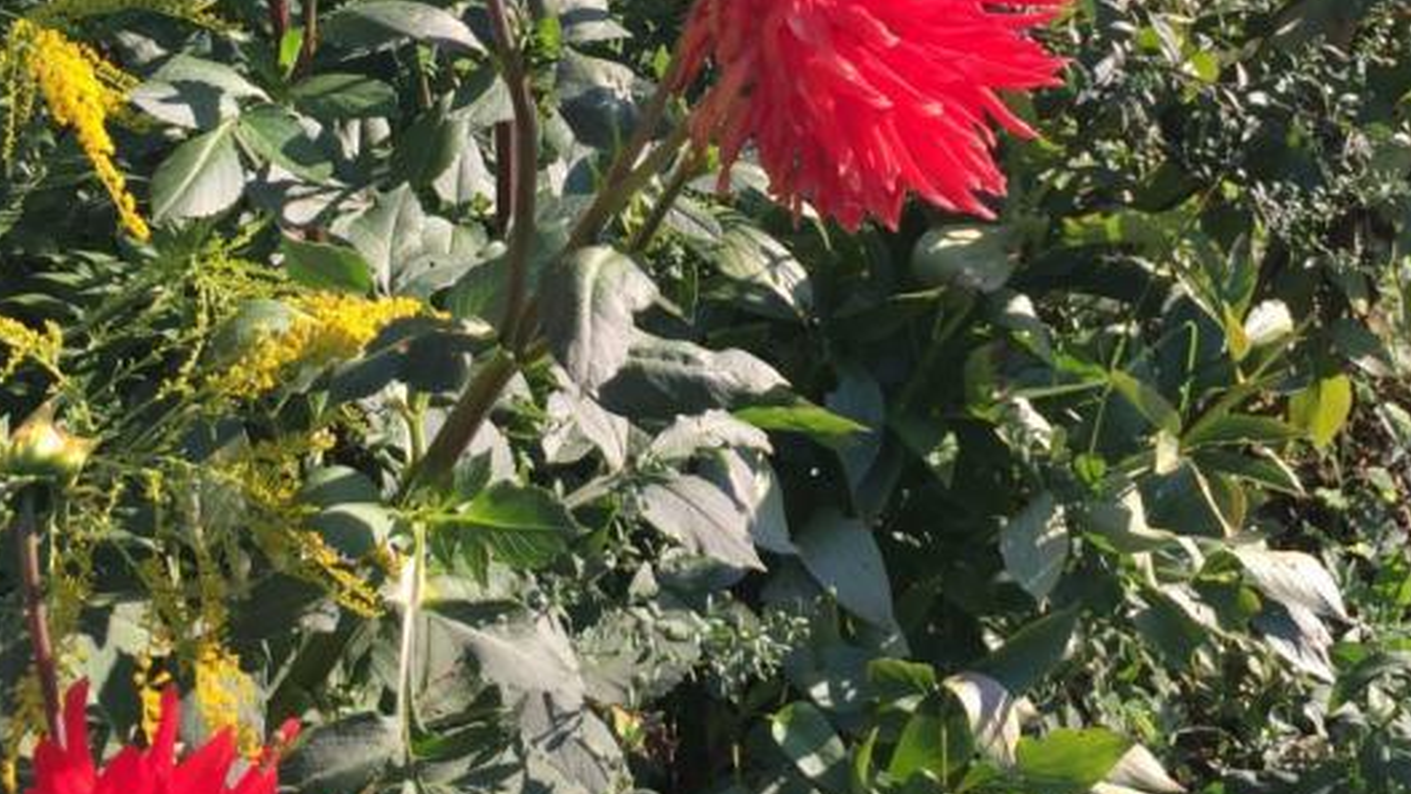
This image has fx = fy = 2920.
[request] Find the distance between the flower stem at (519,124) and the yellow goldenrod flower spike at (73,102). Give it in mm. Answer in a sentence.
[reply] The distance of the flower stem at (519,124) from the yellow goldenrod flower spike at (73,102) is about 163 millimeters.
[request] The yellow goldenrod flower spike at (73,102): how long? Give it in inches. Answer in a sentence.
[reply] The estimate for the length of the yellow goldenrod flower spike at (73,102) is 3.5 inches.
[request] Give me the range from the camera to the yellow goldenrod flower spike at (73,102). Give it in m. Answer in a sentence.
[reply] The camera sees the yellow goldenrod flower spike at (73,102) at a depth of 1.001 meters.
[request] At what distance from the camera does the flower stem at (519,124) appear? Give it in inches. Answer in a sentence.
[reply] In camera coordinates, the flower stem at (519,124) has a depth of 37.5 inches.
